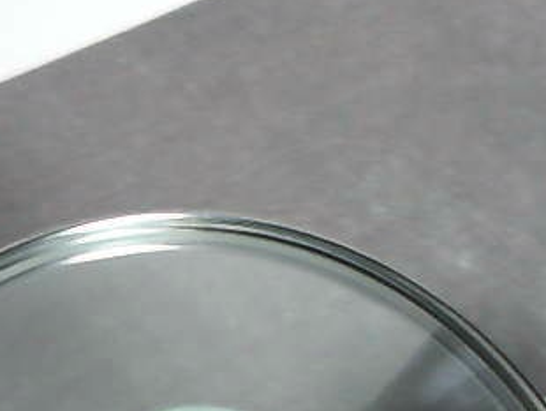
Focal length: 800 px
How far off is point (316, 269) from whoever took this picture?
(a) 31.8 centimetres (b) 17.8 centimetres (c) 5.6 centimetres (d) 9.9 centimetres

b

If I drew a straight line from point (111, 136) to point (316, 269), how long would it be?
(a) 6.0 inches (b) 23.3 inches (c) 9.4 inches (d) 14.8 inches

d

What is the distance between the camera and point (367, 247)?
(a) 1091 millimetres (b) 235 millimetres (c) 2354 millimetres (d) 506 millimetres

d

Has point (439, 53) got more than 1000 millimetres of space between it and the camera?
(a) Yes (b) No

b

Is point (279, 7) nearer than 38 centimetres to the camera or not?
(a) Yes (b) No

b

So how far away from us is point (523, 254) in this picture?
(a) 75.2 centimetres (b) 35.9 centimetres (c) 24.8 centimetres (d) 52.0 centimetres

d

